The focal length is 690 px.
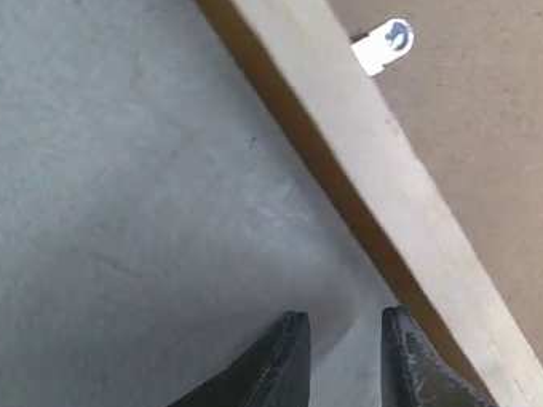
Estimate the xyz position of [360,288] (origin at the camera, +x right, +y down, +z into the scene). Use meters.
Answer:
(0.021, 0.019, 0.156)

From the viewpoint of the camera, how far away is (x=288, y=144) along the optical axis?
144 millimetres

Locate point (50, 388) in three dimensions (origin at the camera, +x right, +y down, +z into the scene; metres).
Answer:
(-0.040, 0.035, 0.136)

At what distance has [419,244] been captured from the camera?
142 millimetres

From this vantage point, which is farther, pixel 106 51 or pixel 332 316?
pixel 332 316

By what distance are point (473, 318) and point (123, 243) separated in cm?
7.7

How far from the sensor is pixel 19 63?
0.124 metres

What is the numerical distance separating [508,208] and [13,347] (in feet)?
0.363

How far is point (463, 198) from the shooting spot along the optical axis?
0.513 feet

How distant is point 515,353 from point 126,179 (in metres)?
0.097

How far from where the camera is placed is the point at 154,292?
140 mm

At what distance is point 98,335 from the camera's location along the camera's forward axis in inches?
5.40

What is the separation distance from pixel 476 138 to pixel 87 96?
0.275 feet

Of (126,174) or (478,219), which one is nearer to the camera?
(126,174)

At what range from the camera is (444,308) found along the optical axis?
0.148 meters

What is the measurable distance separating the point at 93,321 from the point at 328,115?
5.9cm

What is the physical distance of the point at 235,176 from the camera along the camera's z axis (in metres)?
0.141

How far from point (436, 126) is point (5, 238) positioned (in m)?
0.089

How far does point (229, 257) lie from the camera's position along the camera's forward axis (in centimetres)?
14.4

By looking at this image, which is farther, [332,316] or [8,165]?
[332,316]

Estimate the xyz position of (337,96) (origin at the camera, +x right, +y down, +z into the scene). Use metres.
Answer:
(0.013, -0.020, 0.129)
